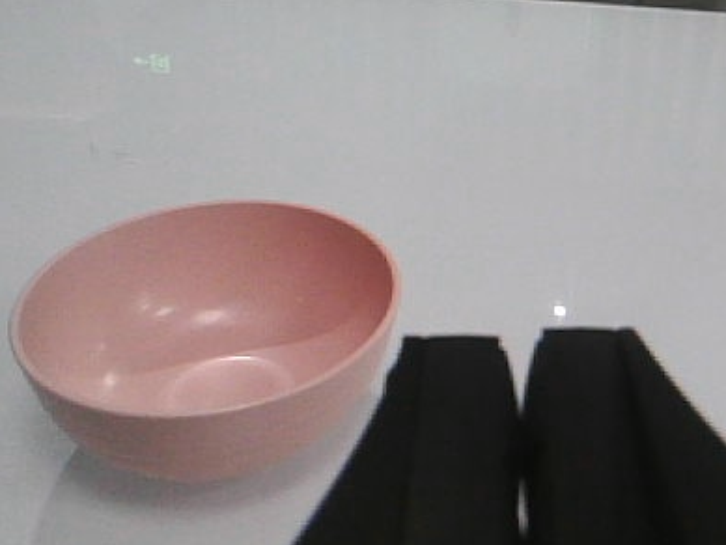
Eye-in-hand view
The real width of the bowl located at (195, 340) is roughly 0.12m.
